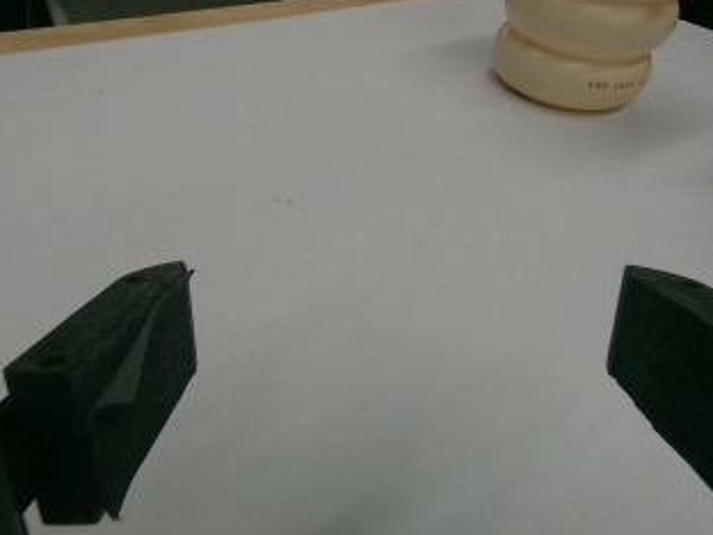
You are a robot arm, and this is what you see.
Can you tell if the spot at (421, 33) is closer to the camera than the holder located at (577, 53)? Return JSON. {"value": false}
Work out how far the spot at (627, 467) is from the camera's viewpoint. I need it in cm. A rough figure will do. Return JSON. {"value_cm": 15}
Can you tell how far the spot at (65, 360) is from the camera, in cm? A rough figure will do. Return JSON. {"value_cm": 6}
